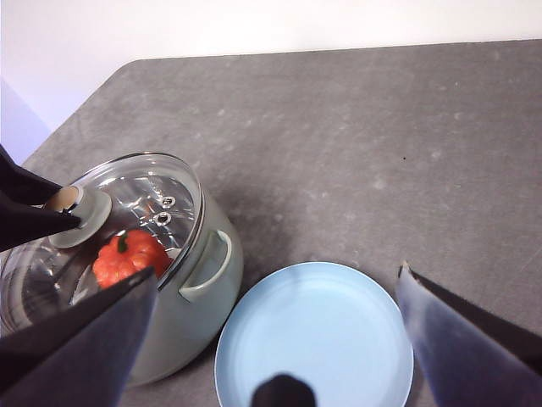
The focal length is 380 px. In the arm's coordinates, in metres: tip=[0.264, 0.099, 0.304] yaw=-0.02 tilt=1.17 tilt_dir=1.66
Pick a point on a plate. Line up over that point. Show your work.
Plate: at (313, 340)
Going straight down, the gripper lands: below the picture
Offset right in the picture ≈ -0.027 m
Offset up in the picture ≈ 0.107 m
Picture right, in the arm's axes = (cos(yaw), sin(yaw)) = (cos(-0.02), sin(-0.02)) = (1.000, -0.020)
Picture up, in the arm's axes = (-sin(yaw), cos(yaw)) = (0.020, 1.000)
Move = offset right × picture right + offset up × picture up = -0.027 × (1.000, -0.020) + 0.107 × (0.020, 1.000) = (-0.025, 0.108) m
New position = tip + move = (0.264, 0.099) + (-0.025, 0.108) = (0.239, 0.207) m
Length of the move = √((-0.025)² + 0.108²) = 0.111 m
Lined up already (within 0.02 m)? 0.111 ≥ 0.02, so no
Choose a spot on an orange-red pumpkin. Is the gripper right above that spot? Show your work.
Orange-red pumpkin: at (128, 257)
Going straight down, the gripper lands: below the picture
Offset right in the picture ≈ -0.213 m
Offset up in the picture ≈ 0.176 m
Picture right, in the arm's axes = (cos(yaw), sin(yaw)) = (cos(-0.02), sin(-0.02)) = (1.000, -0.020)
Picture up, in the arm's axes = (-sin(yaw), cos(yaw)) = (0.020, 1.000)
Move = offset right × picture right + offset up × picture up = -0.213 × (1.000, -0.020) + 0.176 × (0.020, 1.000) = (-0.209, 0.180) m
New position = tip + move = (0.264, 0.099) + (-0.209, 0.180) = (0.055, 0.279) m
Length of the move = √((-0.209)² + 0.180²) = 0.276 m
Lined up (within 0.02 m)? 0.276 ≥ 0.02, so no
